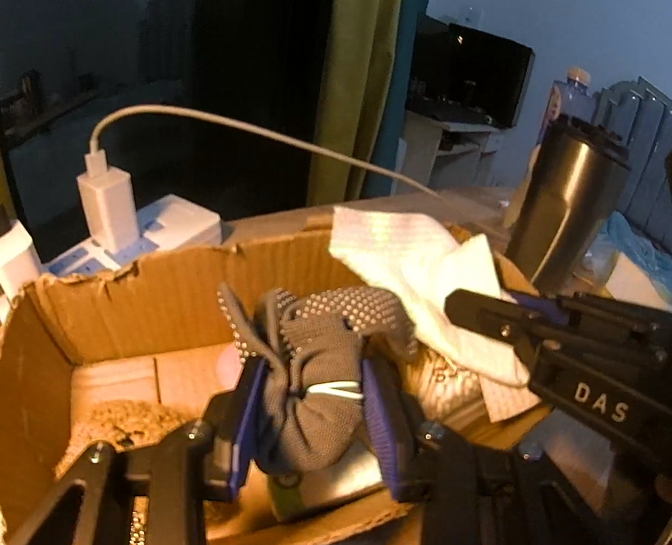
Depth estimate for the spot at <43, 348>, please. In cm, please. 11.5 cm.
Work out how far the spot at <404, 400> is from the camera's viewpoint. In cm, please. 9.4 cm.
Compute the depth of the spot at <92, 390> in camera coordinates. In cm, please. 13.9 cm.
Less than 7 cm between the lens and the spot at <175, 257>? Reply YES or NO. NO.
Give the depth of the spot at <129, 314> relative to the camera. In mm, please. 146 mm.
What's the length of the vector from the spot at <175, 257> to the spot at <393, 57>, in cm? 80.6 cm.
